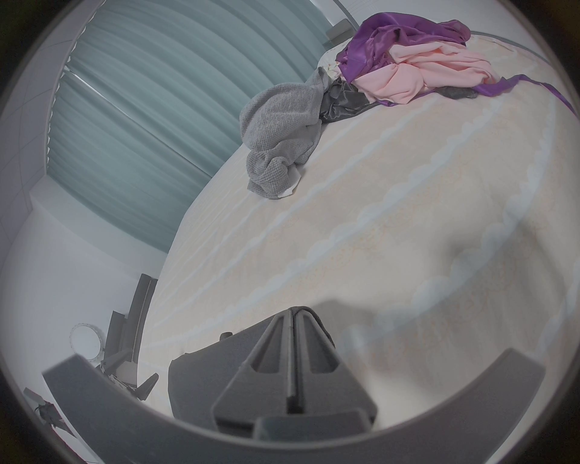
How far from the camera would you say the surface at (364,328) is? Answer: 8.6 centimetres
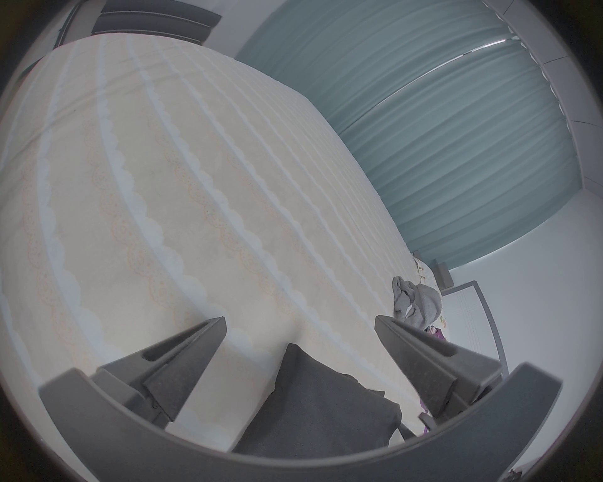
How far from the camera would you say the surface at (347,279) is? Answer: 27.5 centimetres
